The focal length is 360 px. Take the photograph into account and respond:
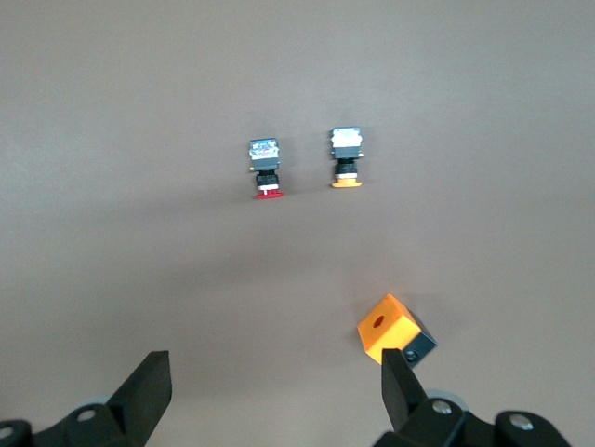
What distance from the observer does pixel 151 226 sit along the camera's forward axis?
0.510 metres

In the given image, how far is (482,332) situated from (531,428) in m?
0.516

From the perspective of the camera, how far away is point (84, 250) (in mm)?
517

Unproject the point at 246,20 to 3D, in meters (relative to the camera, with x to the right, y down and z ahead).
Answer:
(-0.067, -0.258, 0.452)

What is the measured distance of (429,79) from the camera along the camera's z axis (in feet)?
1.532

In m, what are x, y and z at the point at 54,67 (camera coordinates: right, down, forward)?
(-0.319, -0.205, 0.464)

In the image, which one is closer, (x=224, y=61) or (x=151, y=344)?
(x=224, y=61)

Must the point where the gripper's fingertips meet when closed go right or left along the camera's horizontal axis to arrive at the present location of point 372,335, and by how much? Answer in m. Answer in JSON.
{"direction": "right", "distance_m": 0.110}

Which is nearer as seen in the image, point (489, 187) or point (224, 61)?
point (224, 61)

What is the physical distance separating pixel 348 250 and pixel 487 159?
0.227m

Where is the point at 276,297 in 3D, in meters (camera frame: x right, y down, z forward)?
(-0.034, 0.107, 0.533)

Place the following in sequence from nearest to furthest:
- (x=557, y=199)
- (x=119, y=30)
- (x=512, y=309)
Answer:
(x=119, y=30) < (x=557, y=199) < (x=512, y=309)

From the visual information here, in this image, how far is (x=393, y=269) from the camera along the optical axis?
523 millimetres

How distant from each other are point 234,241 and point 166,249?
3.90 inches

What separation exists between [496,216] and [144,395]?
0.512 meters

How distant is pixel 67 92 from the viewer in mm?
470

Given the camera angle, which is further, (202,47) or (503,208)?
(503,208)

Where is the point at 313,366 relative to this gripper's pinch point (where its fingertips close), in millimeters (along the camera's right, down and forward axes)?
(33, 160, 394)

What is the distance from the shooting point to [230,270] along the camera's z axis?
52.4cm

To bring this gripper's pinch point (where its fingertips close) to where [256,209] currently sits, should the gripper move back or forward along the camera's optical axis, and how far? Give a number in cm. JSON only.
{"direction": "forward", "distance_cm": 34.1}

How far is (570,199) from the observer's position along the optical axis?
0.501 metres

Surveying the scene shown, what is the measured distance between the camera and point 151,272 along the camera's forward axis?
52.4cm

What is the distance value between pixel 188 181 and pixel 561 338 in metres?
0.607

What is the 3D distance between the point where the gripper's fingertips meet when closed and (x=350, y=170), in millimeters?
337

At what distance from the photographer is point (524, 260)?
520 millimetres

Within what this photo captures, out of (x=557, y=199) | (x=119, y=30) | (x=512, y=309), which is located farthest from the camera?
(x=512, y=309)

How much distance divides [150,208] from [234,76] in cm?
21.4
